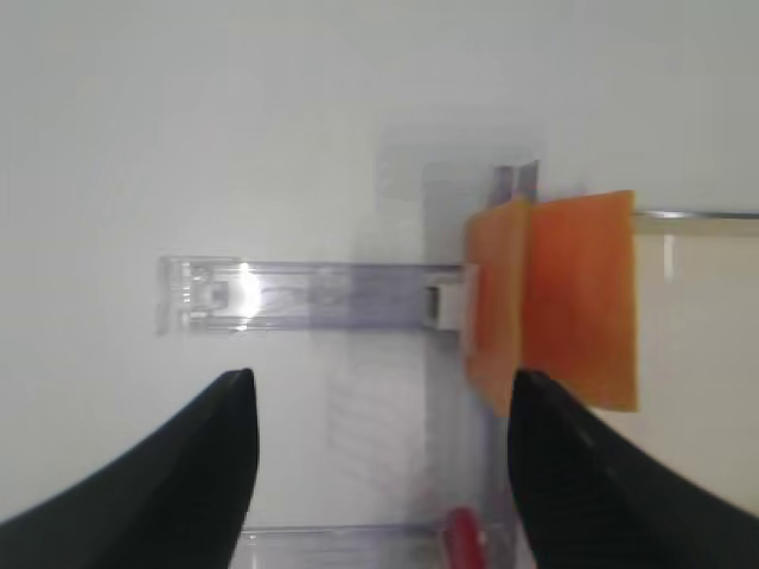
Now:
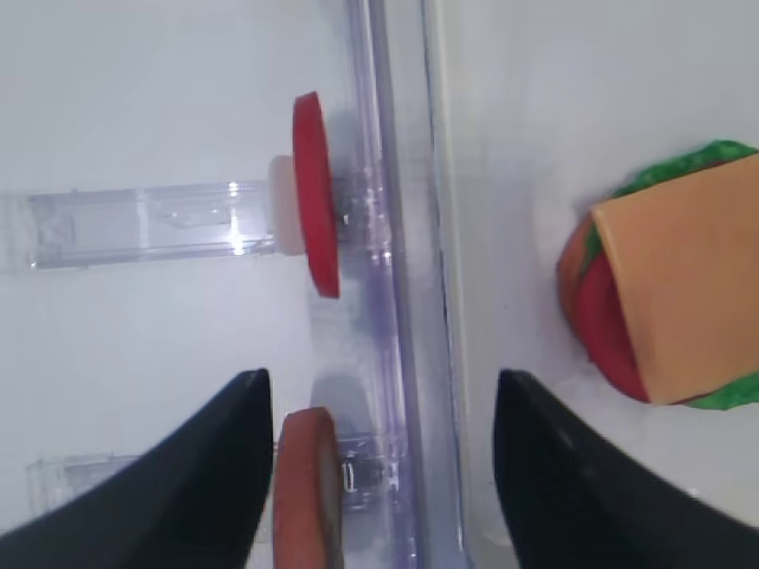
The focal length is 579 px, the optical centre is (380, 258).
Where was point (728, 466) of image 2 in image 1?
out of view
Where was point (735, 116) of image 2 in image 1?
out of view
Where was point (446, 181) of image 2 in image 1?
hidden
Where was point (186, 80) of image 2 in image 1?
[339, 433]
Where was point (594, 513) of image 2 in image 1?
on the gripper
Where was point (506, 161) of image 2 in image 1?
hidden
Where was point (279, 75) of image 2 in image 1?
[420, 433]
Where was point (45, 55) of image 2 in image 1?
hidden
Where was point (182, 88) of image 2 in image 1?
[334, 440]
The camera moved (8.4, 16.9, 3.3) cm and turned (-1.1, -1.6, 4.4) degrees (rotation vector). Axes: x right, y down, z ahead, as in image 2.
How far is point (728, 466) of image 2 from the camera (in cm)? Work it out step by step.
In image 1: out of view, so can't triangulate
Estimated depth ≈ 28.6 cm
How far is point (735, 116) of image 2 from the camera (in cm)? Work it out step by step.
In image 1: out of view, so can't triangulate
Estimated depth ≈ 27.8 cm
